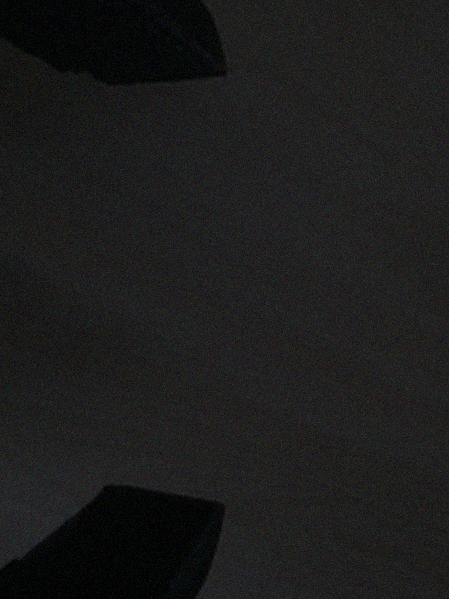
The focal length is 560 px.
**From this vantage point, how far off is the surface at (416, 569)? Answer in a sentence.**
It's roughly 26.1 cm from the lens.

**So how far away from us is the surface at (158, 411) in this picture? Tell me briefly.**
18.8 cm or so.

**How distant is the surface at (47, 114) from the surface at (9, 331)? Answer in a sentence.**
I get 6.4 cm.

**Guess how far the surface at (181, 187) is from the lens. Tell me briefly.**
18.7 cm or so.

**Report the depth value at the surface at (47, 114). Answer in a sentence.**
It's about 16.2 cm away.

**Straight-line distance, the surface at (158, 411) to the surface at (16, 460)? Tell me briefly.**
roughly 4.5 cm

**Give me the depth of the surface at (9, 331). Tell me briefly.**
Roughly 16.1 cm.

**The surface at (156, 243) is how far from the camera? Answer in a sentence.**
It's roughly 18.4 cm from the lens.

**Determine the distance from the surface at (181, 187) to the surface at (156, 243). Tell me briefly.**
Roughly 2.2 cm.

